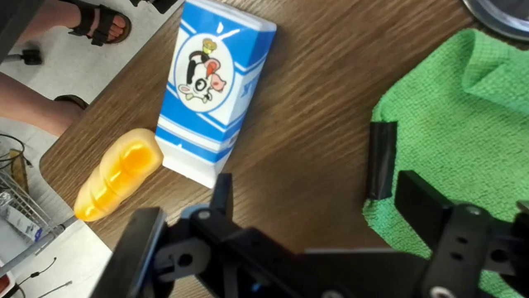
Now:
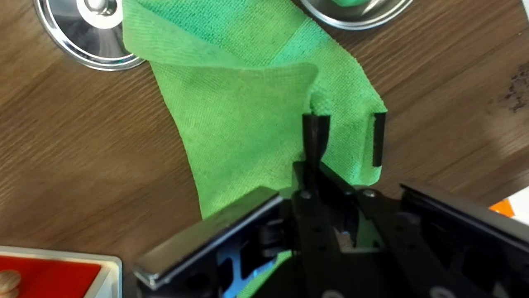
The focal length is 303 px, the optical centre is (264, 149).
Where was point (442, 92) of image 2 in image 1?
out of view
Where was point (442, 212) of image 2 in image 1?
on the gripper
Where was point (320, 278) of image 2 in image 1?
on the gripper
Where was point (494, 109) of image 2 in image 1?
out of view
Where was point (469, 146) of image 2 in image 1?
out of view
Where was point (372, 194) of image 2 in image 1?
on the gripper
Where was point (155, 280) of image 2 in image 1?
on the gripper
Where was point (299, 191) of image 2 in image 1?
on the gripper
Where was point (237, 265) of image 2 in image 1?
on the gripper
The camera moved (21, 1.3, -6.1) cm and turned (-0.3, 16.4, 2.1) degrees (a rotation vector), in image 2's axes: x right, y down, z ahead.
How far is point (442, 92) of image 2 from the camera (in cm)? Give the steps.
Same point in image 1: out of view, so can't triangulate
Depth: about 26.6 cm
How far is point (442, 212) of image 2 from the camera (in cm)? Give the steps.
Same point in image 1: it moves with the camera, so can't triangulate
Depth: about 11.2 cm
